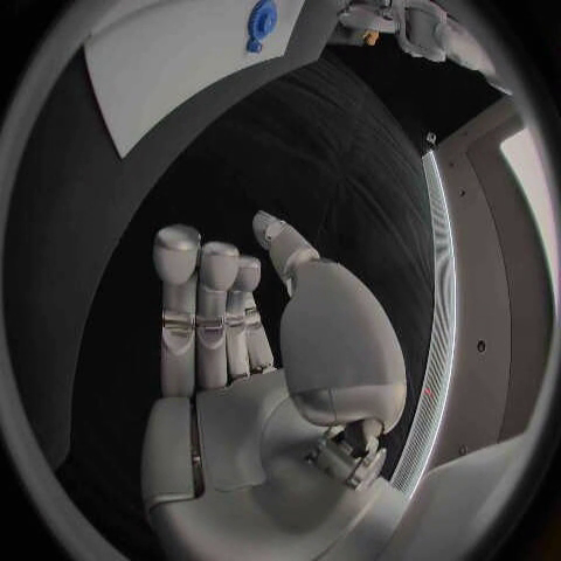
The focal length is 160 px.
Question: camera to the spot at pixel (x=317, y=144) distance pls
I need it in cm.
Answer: about 77.7cm

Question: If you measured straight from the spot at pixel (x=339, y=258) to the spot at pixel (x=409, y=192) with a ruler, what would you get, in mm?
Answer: about 1320mm

